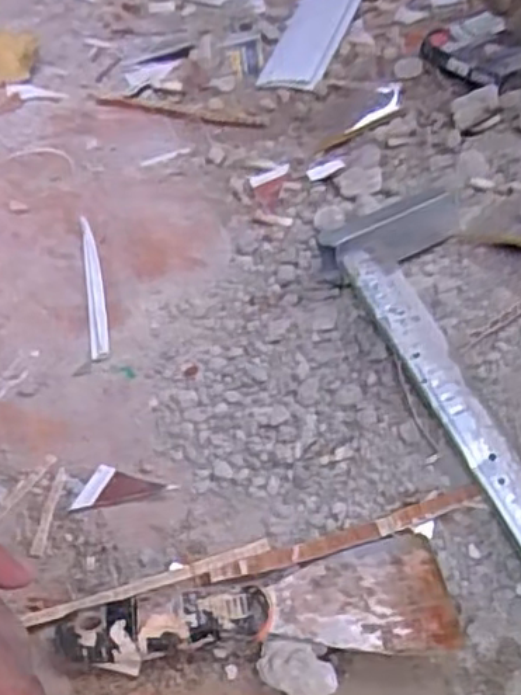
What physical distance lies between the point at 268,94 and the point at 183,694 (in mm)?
512

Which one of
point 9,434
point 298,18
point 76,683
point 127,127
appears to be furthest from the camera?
point 298,18

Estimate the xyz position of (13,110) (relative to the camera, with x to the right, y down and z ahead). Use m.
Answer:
(-0.214, -0.203, 0.745)

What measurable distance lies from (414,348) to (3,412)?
0.26 m

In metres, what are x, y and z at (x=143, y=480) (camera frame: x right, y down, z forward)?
(-0.071, 0.081, 0.501)

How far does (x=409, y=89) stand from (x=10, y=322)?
1.257 ft

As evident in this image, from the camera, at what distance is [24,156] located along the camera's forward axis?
0.70 meters

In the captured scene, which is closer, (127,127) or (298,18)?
(127,127)

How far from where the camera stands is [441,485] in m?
0.47

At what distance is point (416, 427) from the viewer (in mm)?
497

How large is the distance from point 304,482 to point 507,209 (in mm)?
244

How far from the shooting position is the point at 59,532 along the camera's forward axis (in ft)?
1.54

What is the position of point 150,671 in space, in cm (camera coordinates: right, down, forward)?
(-5.7, 16.8, 41.7)

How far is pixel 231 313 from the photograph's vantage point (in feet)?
1.93

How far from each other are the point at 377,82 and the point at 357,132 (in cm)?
6.4

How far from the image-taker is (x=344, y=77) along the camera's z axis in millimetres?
751

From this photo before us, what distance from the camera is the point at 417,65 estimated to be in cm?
75.5

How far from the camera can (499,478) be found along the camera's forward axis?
0.45 meters

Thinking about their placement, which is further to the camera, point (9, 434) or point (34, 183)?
point (34, 183)

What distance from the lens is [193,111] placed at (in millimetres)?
745

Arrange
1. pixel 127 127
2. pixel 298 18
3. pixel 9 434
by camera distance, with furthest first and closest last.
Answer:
1. pixel 298 18
2. pixel 127 127
3. pixel 9 434

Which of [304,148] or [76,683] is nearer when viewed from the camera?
[76,683]

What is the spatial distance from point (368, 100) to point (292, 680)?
497 millimetres
